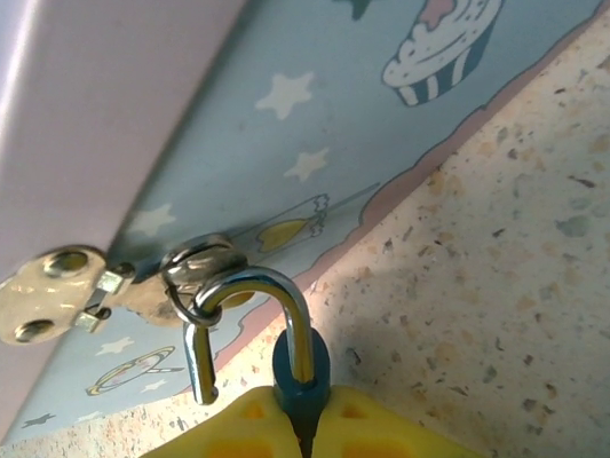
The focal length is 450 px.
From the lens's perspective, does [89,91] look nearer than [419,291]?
Yes

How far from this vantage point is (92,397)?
0.354ft

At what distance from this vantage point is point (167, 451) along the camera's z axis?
0.217ft

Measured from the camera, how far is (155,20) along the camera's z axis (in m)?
0.040

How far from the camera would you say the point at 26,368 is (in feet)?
0.258

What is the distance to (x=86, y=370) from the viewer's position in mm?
92

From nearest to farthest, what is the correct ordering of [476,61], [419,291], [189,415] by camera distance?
[476,61]
[419,291]
[189,415]

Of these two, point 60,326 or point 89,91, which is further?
point 60,326

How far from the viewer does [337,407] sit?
0.082m

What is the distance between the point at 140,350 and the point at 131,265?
37mm

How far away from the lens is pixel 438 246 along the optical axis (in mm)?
89

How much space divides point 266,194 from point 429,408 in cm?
5.6

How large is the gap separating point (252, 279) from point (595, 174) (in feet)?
0.189

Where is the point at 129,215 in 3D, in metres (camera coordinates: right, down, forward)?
(-0.023, -0.002, 0.058)

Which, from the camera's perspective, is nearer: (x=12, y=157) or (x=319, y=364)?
(x=12, y=157)

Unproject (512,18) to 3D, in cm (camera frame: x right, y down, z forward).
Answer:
(2.9, -2.9, 6.4)

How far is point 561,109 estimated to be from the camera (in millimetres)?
74

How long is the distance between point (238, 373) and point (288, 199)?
7.7 cm

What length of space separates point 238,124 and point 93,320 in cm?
4.1

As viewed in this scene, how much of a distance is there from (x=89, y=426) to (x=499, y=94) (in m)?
0.223

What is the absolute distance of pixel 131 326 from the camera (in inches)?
3.30

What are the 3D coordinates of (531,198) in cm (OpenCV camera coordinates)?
(3.9, -0.5, 7.7)

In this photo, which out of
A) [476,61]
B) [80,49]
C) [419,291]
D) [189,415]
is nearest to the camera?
[80,49]
